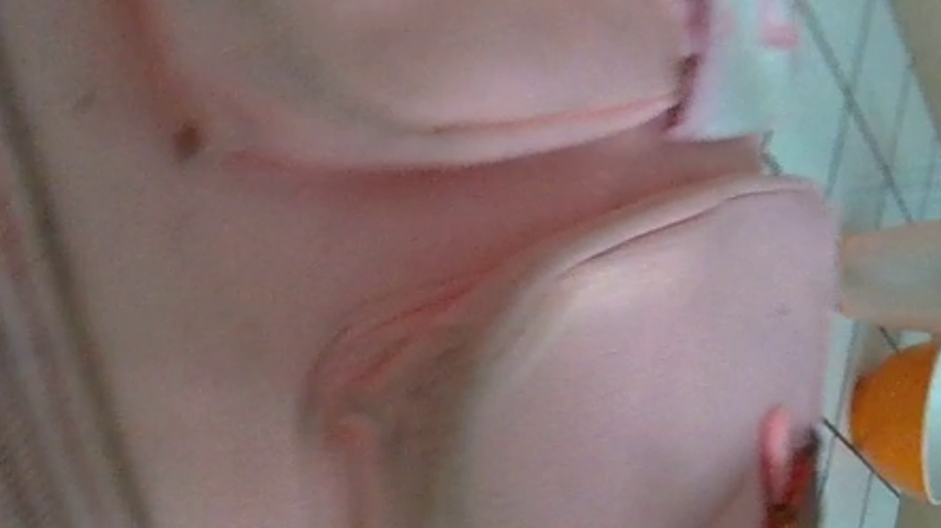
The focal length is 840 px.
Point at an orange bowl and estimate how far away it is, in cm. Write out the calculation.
Position in the image: (912, 403)
Edges: (905, 491), (913, 349)
Size in the image = sqrt((913 - 905)^2 + (491 - 349)^2) = 142 px
Real size ≈ 9.7 cm
Distance = focal length * real size / size in the image = 840 * 9.7 / 142 = 57.4 cm
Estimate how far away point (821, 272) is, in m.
0.267
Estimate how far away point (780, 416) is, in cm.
24.6
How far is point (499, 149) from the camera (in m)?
0.133
